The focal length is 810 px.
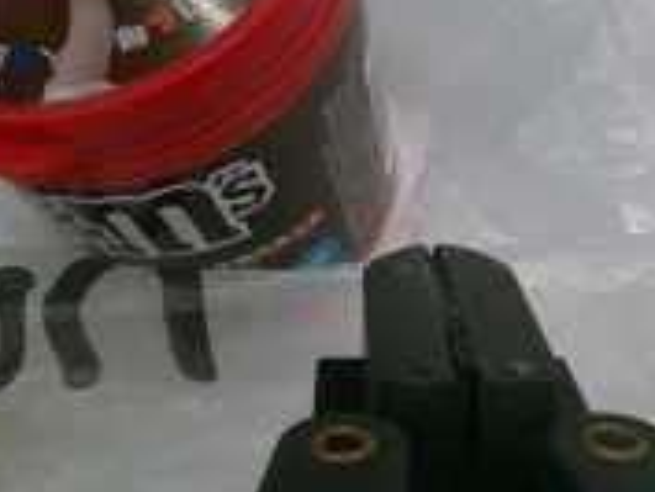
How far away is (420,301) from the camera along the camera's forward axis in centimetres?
9.1

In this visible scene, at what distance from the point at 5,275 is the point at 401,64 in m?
0.09

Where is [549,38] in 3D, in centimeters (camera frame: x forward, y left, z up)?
(17.8, -4.9, 4.6)

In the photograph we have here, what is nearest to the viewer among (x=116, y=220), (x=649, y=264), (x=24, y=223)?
(x=116, y=220)

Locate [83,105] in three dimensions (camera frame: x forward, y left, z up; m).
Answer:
(0.094, 0.028, 0.016)

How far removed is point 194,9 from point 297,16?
0.01 metres

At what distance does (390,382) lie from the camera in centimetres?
7.7

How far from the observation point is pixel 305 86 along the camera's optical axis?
4.28 inches

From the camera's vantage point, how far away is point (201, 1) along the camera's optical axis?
96mm

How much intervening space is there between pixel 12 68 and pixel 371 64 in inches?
2.18

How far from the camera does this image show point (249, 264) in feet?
0.44

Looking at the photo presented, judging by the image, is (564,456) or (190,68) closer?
(564,456)

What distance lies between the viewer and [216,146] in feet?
0.34

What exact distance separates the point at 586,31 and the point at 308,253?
0.09 metres

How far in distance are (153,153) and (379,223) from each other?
0.201 ft

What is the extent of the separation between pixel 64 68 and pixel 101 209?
23mm

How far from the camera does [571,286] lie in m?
0.15

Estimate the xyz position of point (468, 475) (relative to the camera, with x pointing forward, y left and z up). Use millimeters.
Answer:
(79, -14, -23)

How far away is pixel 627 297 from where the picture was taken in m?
0.15

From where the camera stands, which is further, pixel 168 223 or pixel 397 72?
pixel 397 72

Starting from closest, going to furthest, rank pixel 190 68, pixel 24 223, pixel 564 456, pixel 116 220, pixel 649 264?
pixel 564 456, pixel 190 68, pixel 116 220, pixel 649 264, pixel 24 223

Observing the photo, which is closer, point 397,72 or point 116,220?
point 116,220

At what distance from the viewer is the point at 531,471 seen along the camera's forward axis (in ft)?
0.24
